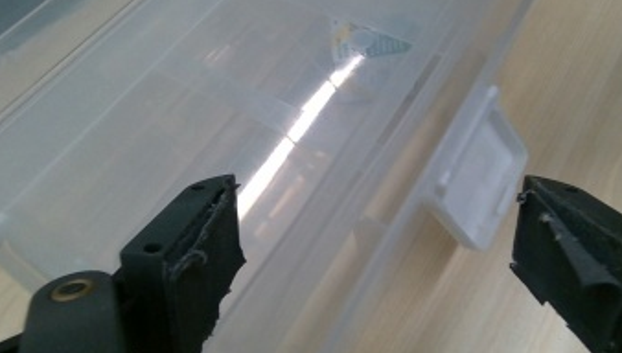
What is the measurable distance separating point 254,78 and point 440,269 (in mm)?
225

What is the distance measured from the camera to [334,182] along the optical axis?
0.292 metres

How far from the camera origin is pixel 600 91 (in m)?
0.293

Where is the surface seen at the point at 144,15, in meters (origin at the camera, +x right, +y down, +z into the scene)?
(-0.170, -0.165, 0.424)

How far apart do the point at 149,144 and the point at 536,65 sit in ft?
1.063

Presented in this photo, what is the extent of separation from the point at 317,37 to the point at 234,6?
0.102 m

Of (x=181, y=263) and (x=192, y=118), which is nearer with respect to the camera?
(x=181, y=263)

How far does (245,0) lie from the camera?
413 mm

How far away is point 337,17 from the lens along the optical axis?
38.0 centimetres

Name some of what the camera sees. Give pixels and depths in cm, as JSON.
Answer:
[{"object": "white latch", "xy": [475, 181], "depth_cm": 19.6}]

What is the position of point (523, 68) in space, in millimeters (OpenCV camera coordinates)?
(175, -89, 315)

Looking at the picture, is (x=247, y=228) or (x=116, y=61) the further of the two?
(x=116, y=61)

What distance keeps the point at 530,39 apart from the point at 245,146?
25.8 centimetres

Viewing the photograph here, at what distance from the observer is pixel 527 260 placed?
0.090 meters

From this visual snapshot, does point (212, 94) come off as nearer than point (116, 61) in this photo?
Yes

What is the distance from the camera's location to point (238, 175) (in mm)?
309

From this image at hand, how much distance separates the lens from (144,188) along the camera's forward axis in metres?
0.317

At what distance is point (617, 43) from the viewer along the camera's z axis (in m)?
0.313
